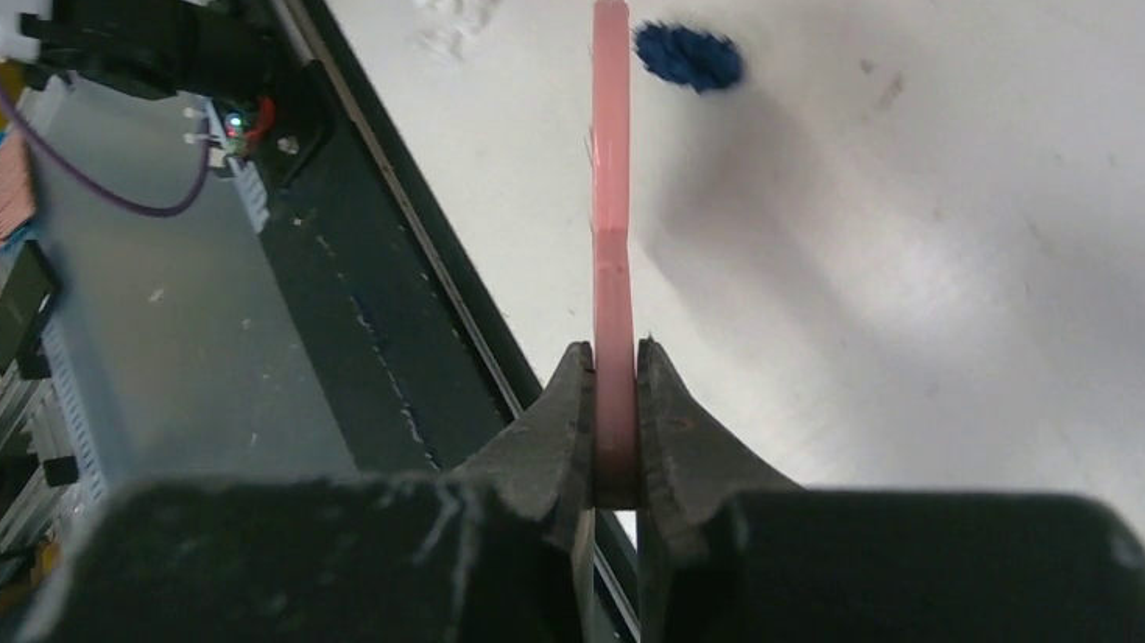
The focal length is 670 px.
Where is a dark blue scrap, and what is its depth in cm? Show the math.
Position in the image: (690, 58)
Opposite edges: (679, 85), (696, 30)
Size in the image = √((696 - 679)² + (85 - 30)²) = 58 px
True size ≈ 2.6 cm
Depth = focal length × true size / size in the image = 670 × 2.6 / 58 = 30.0 cm
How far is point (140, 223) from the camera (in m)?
0.617
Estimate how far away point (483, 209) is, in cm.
40.3
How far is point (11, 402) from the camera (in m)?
0.710
